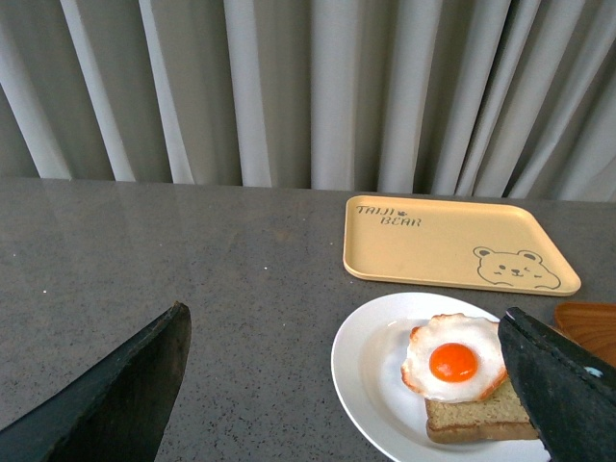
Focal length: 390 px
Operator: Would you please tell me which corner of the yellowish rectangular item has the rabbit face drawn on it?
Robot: The face drawn in its lower right corner is a bear, not a rabbit.
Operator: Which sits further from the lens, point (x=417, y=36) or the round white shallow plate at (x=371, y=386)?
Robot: point (x=417, y=36)
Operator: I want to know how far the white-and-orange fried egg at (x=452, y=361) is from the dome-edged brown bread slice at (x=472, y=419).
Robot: 4.7cm
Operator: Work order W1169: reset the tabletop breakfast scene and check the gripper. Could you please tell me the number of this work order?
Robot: The work order number is W1169.
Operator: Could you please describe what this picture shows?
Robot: A fried egg and a piece of bread sit on a round white plate on a dark speckled table, with a yellowish bear-face tray behind it, part of a brown item at the right, and a pale grey curtain at the back.
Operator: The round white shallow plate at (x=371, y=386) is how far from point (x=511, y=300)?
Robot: 22.9cm
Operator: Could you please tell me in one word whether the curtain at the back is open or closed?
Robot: Closed
